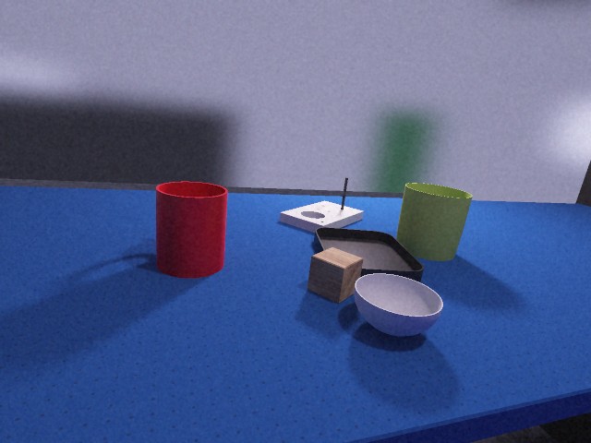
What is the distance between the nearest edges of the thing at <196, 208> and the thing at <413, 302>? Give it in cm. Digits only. 17.9
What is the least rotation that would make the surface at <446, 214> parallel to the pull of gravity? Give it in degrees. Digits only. 1
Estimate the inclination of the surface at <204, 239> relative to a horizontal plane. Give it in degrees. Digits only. 90
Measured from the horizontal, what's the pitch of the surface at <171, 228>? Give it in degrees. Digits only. 90
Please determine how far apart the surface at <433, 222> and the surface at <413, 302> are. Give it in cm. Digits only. 20.7
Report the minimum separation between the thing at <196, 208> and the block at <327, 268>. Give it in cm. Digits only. 11.8
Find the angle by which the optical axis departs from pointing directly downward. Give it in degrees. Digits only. 73
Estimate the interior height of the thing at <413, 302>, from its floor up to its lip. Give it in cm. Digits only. 3.9
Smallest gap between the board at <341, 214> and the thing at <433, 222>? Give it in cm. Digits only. 10.9
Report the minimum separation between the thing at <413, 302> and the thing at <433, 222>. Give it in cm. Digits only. 19.2
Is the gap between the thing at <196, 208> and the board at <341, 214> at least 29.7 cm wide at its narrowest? no
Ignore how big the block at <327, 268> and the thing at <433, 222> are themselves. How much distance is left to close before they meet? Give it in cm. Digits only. 18.7
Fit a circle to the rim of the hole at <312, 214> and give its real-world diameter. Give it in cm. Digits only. 5.0
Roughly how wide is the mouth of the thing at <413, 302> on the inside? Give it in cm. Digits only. 8.7
